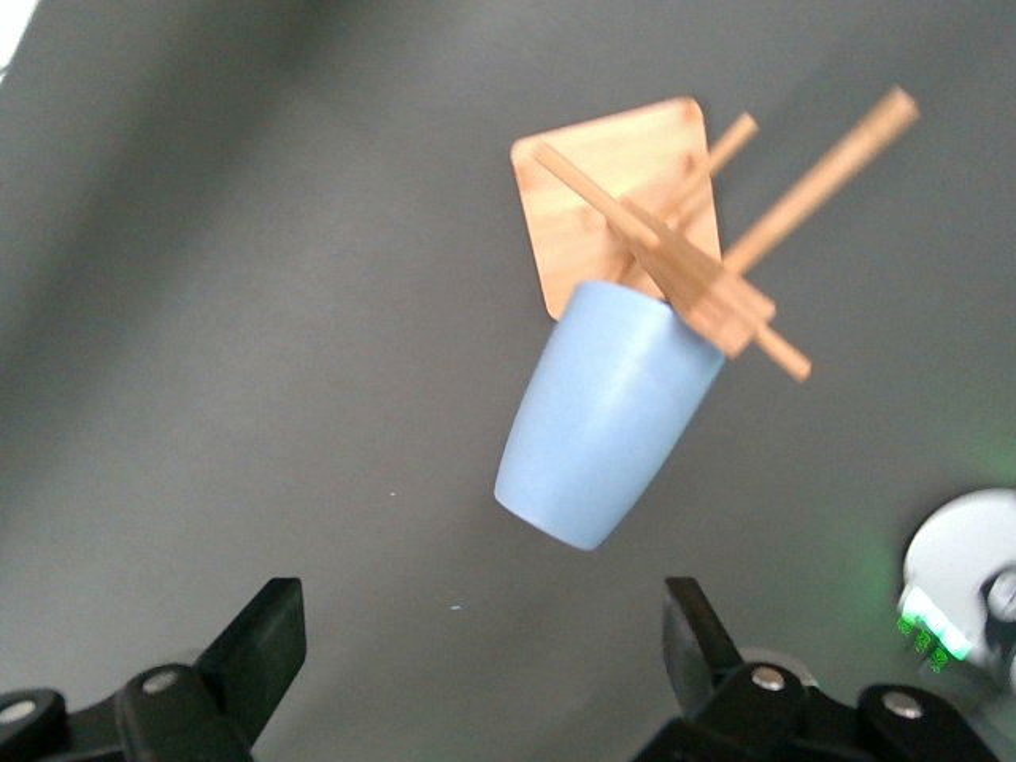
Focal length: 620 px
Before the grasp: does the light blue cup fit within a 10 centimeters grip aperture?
Yes
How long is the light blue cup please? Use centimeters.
10.8 centimeters
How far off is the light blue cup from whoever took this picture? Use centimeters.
25.2 centimeters
